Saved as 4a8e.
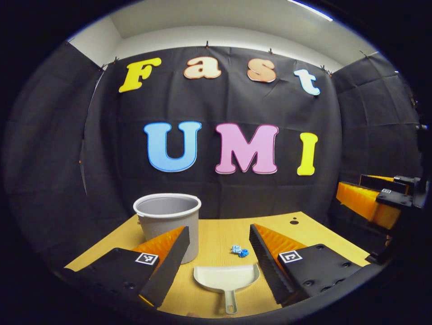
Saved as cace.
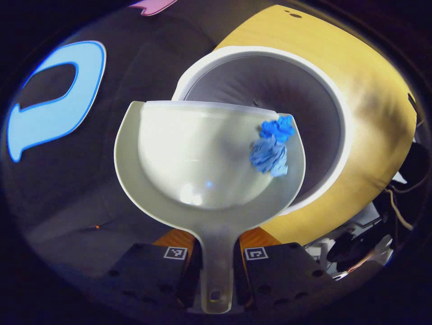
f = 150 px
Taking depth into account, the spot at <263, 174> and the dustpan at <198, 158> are 2.9 inches apart.
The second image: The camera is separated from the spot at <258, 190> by 5.8 inches.
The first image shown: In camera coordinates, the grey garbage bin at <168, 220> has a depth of 12.9 inches.
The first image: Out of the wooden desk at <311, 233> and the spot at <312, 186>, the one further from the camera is the spot at <312, 186>.
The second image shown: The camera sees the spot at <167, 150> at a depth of 5.8 inches.
